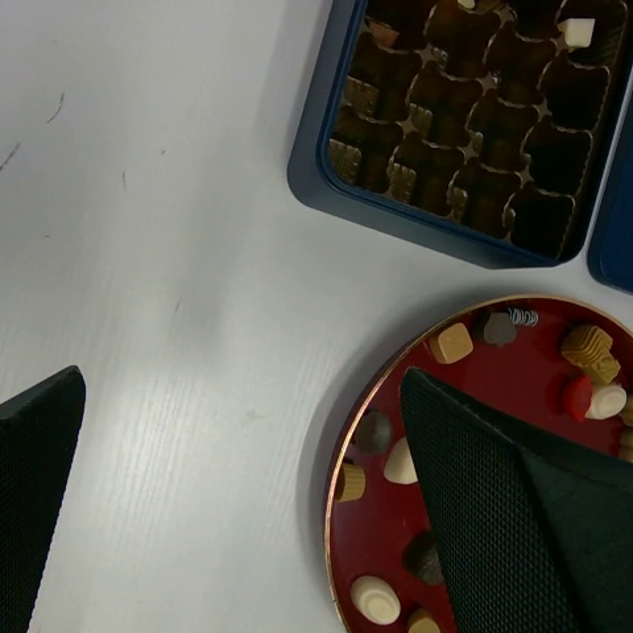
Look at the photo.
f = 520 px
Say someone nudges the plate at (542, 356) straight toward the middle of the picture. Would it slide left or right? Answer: left
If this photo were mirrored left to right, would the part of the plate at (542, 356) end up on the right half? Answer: no
